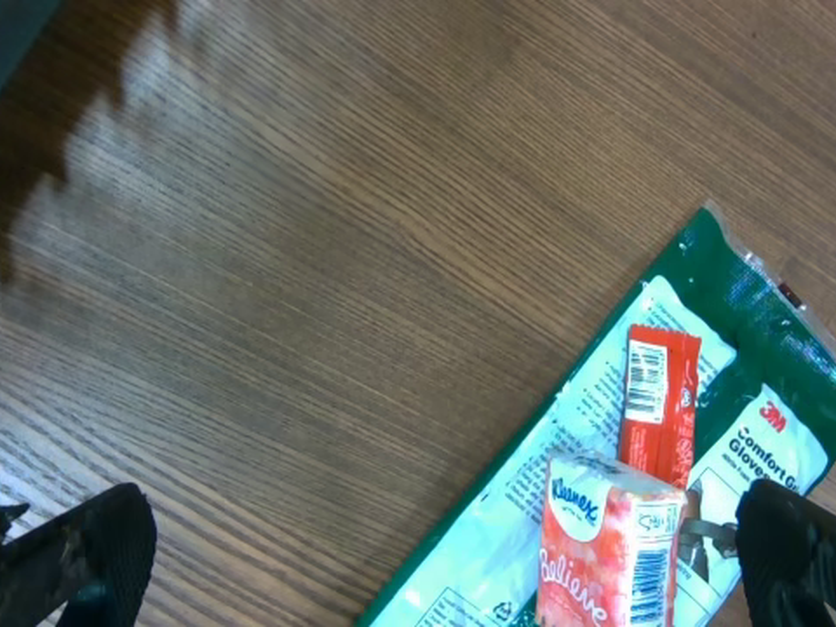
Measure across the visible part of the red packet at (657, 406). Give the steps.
Real size ≈ 2.9 cm
Edge pixels: (624, 404), (694, 410)
Size in pixels = √((694 - 624)² + (410 - 404)²) = 70 px
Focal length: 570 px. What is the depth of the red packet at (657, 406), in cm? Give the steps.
Distance from the camera = focal length × real size / size in pixels = 570 × 2.9 / 70 = 23.6 cm
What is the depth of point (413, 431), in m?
0.236
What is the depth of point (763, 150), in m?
0.269
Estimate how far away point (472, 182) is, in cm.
23.9
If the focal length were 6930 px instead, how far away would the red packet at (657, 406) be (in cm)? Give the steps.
Distance from the camera = focal length × real size / size in pixels = 6930 × 2.9 / 70 = 287.1 cm
